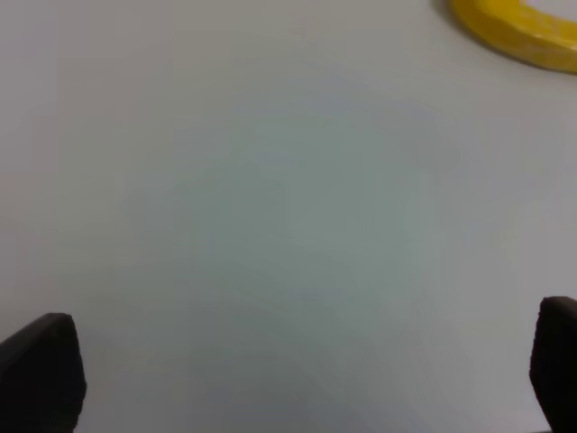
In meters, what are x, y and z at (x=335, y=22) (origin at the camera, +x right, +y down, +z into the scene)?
(0.036, -0.159, 0.450)

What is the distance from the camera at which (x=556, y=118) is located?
0.430 m

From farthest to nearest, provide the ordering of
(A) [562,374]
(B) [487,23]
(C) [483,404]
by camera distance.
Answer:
(B) [487,23], (C) [483,404], (A) [562,374]

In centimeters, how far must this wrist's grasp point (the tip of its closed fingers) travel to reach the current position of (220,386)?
26.1

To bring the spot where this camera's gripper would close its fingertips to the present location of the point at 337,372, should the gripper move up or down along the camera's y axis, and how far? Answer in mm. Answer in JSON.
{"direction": "down", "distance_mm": 75}

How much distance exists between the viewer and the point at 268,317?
0.378 metres

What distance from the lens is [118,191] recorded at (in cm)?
40.3

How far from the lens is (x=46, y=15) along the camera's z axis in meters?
0.440

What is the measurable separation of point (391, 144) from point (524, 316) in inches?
6.05

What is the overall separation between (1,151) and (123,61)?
113mm

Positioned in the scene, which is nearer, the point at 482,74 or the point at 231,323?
the point at 231,323

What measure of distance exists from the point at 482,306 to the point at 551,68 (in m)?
0.203

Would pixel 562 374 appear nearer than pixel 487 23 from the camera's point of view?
Yes

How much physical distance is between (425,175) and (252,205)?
0.431 feet

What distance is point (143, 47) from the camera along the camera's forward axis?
437 mm

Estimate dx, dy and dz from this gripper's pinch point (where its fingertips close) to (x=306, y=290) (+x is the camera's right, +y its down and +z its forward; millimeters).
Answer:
(7, 23, 264)

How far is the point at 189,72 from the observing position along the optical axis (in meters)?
0.433

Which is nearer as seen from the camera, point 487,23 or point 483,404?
point 483,404

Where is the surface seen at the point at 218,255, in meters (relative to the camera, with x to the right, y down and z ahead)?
(-0.052, 0.027, 0.390)

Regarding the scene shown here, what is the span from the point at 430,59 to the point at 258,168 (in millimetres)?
166

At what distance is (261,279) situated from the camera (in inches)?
15.19

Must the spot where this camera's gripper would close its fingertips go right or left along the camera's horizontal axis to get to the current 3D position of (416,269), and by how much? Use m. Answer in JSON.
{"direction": "right", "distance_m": 0.085}

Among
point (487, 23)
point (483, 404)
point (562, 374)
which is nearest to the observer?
point (562, 374)

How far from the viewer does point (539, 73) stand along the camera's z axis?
1.449 feet

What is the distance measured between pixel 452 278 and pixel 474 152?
0.100 metres

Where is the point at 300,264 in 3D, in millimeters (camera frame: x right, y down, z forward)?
(7, 33, 390)

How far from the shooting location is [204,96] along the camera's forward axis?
0.427 meters
